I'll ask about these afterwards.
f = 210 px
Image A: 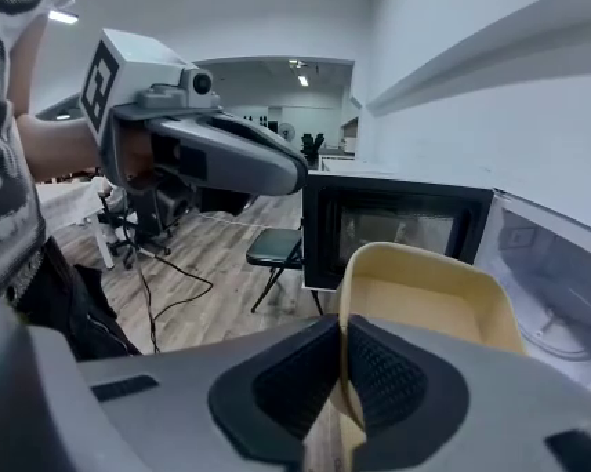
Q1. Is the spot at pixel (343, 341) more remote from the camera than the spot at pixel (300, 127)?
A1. No

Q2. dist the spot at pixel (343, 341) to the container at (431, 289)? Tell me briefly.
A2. Around 10.2 centimetres.

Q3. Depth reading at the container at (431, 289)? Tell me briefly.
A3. Approximately 15.3 centimetres.

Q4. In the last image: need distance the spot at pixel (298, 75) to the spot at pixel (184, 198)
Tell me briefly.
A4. Somewhere around 528.6 centimetres.

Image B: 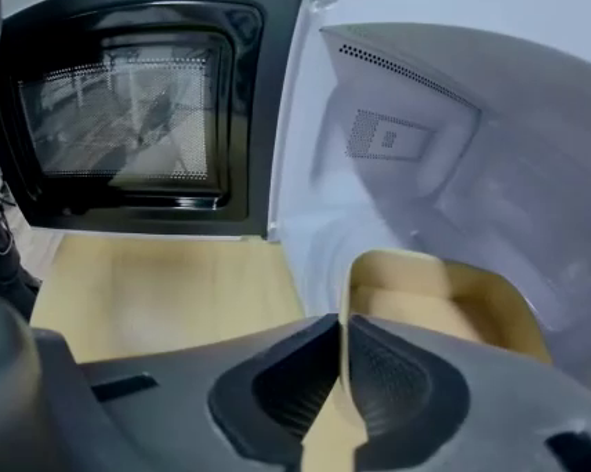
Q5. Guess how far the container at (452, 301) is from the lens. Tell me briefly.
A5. It's roughly 15.4 centimetres from the lens.

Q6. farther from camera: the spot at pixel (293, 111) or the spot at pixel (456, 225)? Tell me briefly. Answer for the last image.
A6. Probably the spot at pixel (456, 225).

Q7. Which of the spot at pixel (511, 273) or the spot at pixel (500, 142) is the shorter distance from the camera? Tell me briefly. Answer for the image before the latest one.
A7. The closer one is the spot at pixel (511, 273).

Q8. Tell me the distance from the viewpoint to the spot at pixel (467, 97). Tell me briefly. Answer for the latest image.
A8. The depth is 17.0 centimetres.

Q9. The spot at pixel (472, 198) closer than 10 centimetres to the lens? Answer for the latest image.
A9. No

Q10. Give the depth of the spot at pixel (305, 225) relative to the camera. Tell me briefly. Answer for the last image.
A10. Somewhere near 23.0 centimetres.

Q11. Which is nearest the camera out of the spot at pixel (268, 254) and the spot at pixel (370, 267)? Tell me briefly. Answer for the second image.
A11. The spot at pixel (370, 267) is nearer.

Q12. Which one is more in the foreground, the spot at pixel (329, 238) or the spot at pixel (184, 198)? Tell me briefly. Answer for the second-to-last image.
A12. The closer one is the spot at pixel (184, 198).

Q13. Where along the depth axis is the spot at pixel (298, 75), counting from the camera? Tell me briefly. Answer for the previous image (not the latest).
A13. It's roughly 402.0 centimetres from the lens.

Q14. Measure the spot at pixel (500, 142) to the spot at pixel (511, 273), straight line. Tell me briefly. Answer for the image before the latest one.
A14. Approximately 56.1 centimetres.

